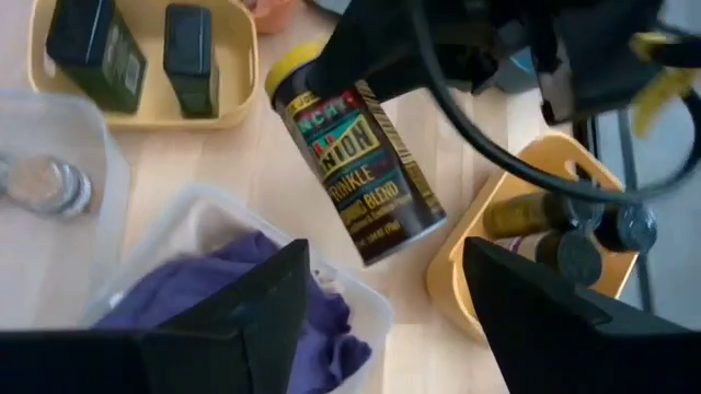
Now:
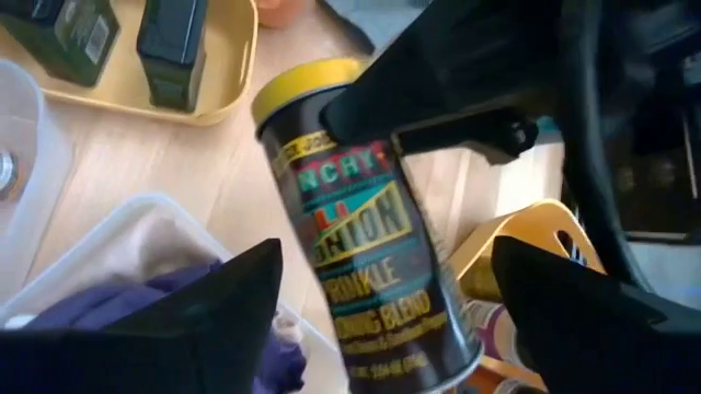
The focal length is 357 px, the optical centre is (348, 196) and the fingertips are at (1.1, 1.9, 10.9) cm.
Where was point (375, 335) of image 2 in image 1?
[364, 215]
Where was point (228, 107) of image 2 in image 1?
[245, 104]
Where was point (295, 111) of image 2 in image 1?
[290, 82]
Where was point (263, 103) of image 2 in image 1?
[270, 81]
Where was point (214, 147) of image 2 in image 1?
[240, 144]
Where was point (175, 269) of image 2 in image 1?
[227, 244]
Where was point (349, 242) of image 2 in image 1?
[337, 159]
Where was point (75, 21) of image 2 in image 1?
[114, 60]
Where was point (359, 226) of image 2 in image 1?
[342, 147]
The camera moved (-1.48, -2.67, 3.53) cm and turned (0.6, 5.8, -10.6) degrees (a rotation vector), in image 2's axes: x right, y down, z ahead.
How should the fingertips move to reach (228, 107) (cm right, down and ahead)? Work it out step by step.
In image 1: (245, 104)
Lens distortion: small
With the camera's turn undone = (245, 104) rotated by (-0.6, -5.8, 10.6) degrees = (224, 84)
Shift in y = 84 - 107 = -23 px
Pixels from centre = 84 - 196 = -112 px
Depth = (focal length * move down - pixels from centre * move ahead) / shift = (357 * (-2.67) - (-112) * 3.53) / (-23) = (-953.19 - (-395.36)) / (-23) = -557.83 / (-23) = 24.3 cm
Right of the camera = (x - centre x) * depth / focal length = (228 - 348) * 24.3 / 357 = -8.2 cm
Down from the camera = (y - centre y) * depth / focal length = (107 - 196) * 24.3 / 357 = -6.1 cm
From the fingertips = (right, down, depth) - fingertips = (-8.2, -6.1, 24.3) - (1.1, 1.9, 10.9) = (-9.3, -8.0, 13.4) cm
Between the fingers? no
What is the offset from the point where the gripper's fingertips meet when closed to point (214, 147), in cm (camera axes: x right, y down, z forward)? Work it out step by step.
In image 1: (240, 144)
Lens distortion: small
With the camera's turn undone = (240, 144) rotated by (-0.6, -5.8, 10.6) degrees = (211, 123)
Shift in y = 123 - 147 = -24 px
Pixels from centre = 123 - 196 = -73 px
Depth = (focal length * move down - pixels from centre * move ahead) / shift = (357 * (-2.67) - (-73) * 3.53) / (-24) = (-953.19 - (-257.69)) / (-24) = -695.5 / (-24) = 29.0 cm
Right of the camera = (x - centre x) * depth / focal length = (214 - 348) * 29.0 / 357 = -10.9 cm
Down from the camera = (y - centre y) * depth / focal length = (147 - 196) * 29.0 / 357 = -4.0 cm
From the fingertips = (right, down, depth) - fingertips = (-10.9, -4.0, 29.0) - (1.1, 1.9, 10.9) = (-12.0, -5.9, 18.1) cm
Between the fingers? no
